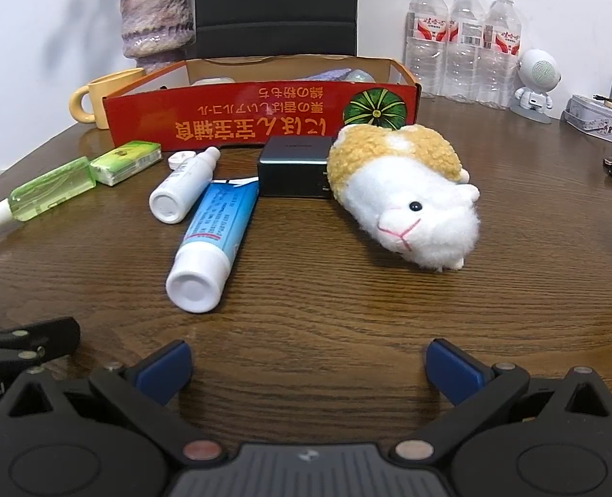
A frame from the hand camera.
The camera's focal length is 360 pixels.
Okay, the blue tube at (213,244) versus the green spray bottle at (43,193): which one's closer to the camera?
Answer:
The blue tube
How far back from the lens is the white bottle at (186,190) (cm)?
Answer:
24.0 cm
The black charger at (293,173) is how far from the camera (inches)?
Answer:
10.0 in
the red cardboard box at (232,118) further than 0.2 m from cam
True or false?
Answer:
True
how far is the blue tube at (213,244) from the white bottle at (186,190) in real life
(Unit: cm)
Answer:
8.0 cm
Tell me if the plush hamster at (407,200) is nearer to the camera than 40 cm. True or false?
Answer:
True
